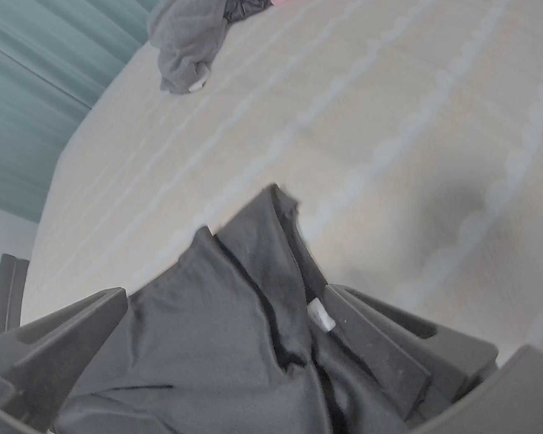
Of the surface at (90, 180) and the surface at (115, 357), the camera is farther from the surface at (90, 180).
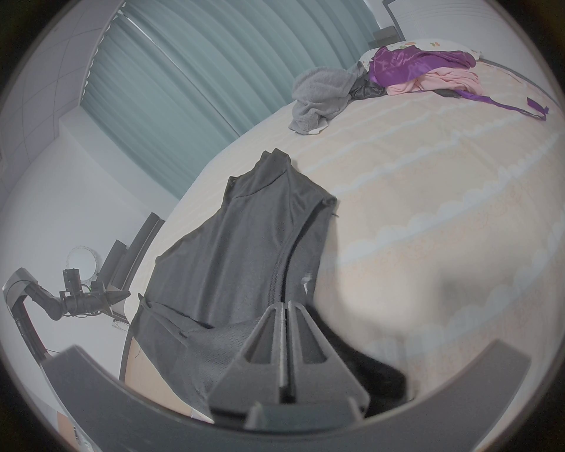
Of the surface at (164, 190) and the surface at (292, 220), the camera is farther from the surface at (164, 190).
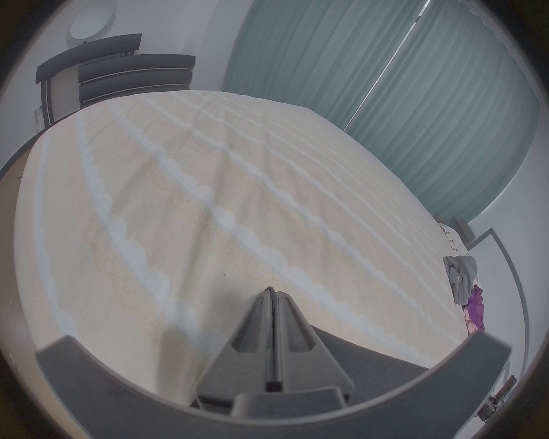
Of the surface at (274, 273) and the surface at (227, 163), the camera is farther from the surface at (227, 163).
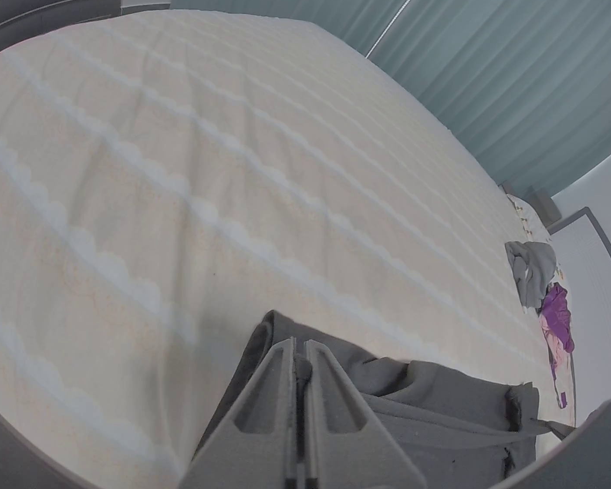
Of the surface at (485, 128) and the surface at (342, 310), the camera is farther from the surface at (485, 128).
